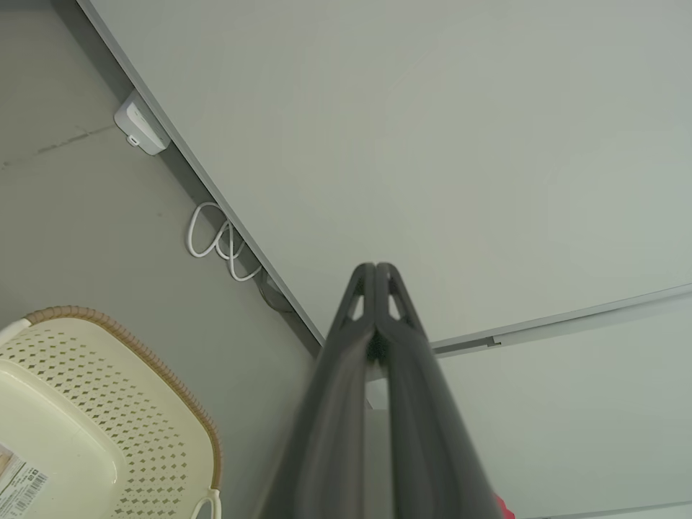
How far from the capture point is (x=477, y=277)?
2.475 feet

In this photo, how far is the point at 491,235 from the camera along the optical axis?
68.9cm

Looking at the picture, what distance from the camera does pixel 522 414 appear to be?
40.15 inches

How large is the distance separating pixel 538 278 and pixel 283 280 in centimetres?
57.9

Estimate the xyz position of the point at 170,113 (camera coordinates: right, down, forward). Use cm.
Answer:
(-31.5, -26.3, 65.3)

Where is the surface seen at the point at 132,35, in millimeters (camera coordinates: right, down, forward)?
(-349, -368, 586)

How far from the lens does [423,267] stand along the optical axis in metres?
0.761

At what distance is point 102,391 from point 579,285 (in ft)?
2.818

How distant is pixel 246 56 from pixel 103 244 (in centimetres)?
37.3

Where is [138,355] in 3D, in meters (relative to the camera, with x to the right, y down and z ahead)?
(-0.229, 0.107, 0.413)

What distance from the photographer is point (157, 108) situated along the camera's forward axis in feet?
2.133

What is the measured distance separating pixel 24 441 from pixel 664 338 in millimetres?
1189

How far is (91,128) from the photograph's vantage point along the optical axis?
60.9 centimetres

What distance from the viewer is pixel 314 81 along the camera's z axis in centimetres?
57.9

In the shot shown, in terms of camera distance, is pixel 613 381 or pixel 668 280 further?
pixel 613 381

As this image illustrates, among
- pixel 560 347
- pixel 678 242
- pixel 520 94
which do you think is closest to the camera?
pixel 520 94

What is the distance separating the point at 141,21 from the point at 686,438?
68.65 inches

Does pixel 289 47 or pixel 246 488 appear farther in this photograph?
pixel 246 488

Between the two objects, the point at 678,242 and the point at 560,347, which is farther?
the point at 560,347

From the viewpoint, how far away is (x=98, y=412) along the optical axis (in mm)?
466

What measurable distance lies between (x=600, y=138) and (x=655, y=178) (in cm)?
14.1

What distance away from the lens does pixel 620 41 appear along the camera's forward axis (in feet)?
1.525

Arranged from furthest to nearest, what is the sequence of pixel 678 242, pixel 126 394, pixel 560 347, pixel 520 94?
pixel 560 347 → pixel 678 242 → pixel 520 94 → pixel 126 394
